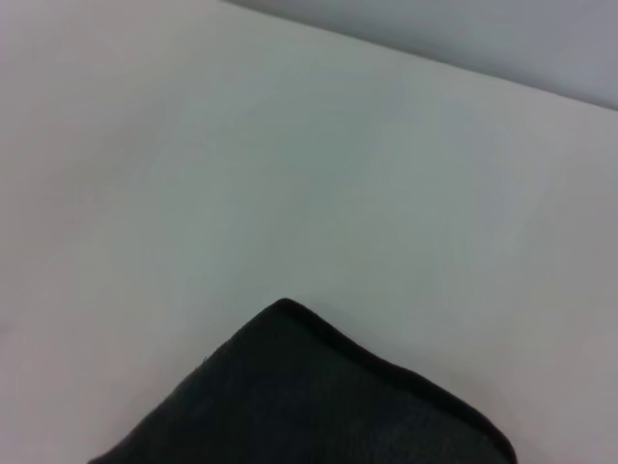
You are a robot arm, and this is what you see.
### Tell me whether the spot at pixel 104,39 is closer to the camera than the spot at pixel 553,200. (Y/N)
N

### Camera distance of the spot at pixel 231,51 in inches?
I'd estimate 17.0 inches.

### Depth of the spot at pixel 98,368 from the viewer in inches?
Somewhere near 11.4 inches.

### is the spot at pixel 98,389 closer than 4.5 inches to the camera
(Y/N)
N

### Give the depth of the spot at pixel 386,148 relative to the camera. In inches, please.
The depth is 14.2 inches.

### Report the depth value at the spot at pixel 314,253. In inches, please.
The spot at pixel 314,253 sits about 12.5 inches away.

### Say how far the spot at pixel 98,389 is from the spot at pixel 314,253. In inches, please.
Approximately 5.0 inches.

